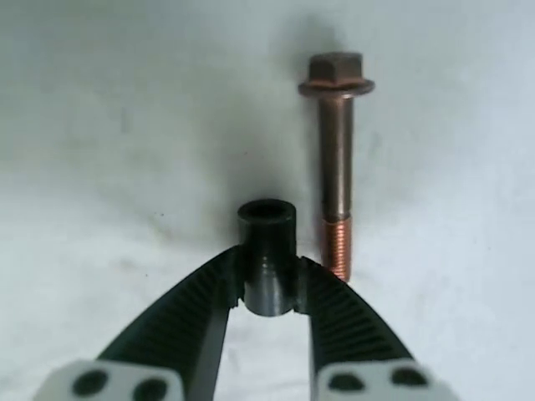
Q: How long is the short black sleeve from one end to the other?
A. 87 millimetres
B. 43 millimetres
A: B.
Q: Find the distance between the copper-coloured bolt and the camera.
A. 39 millimetres
B. 59 millimetres
C. 88 millimetres
D. 133 millimetres
A: D.
Q: What's the camera's distance to the short black sleeve?
A. 201 millimetres
B. 76 millimetres
C. 124 millimetres
A: C.
Q: Planning a pinch grasp on the short black sleeve: how wide is it? Answer in mm.
A: 18 millimetres
